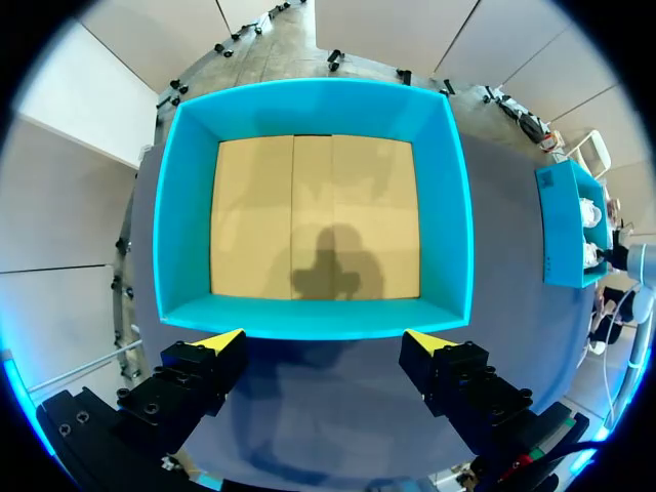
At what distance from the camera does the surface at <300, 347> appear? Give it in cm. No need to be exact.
34 centimeters, roughly.
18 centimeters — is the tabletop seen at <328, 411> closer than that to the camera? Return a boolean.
False
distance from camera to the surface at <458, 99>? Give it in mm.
Approximately 1141 millimeters.
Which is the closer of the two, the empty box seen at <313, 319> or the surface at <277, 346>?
I'd say the empty box seen at <313, 319>.
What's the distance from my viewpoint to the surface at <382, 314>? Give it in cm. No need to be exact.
Depth: 26 centimeters.
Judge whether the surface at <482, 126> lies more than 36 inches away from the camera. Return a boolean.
True
